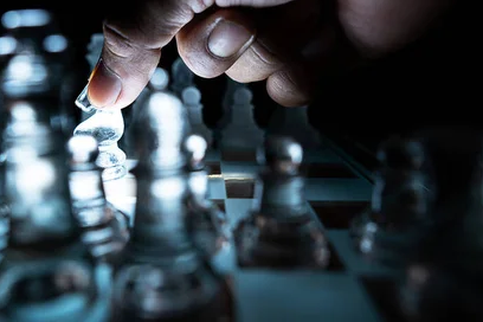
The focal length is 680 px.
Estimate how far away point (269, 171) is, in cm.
17.1
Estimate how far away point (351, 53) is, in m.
0.281
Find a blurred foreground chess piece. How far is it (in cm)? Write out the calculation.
Location: (282, 216)
Opposite edges: (281, 136), (282, 266)
Apparent size = √((282 - 281)² + (266 - 136)²) = 130 px
Real size ≈ 3.2 cm
Distance = focal length · real size / apparent size = 680 · 3.2 / 130 = 16.7 cm
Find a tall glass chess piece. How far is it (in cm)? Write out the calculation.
Location: (104, 136)
Opposite edges: (85, 87), (120, 178)
Apparent size = √((120 - 85)² + (178 - 87)²) = 97 px
Real size ≈ 3.4 cm
Distance = focal length · real size / apparent size = 680 · 3.4 / 97 = 23.8 cm
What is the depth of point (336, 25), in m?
0.274
